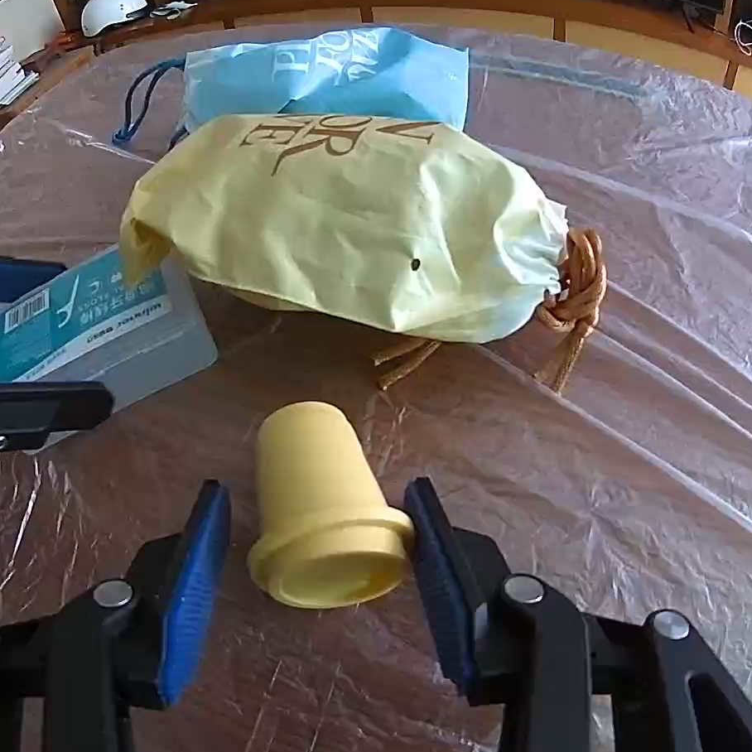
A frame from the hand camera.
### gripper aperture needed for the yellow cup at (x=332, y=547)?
3.0 centimetres

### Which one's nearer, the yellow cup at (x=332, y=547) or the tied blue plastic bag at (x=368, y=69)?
the yellow cup

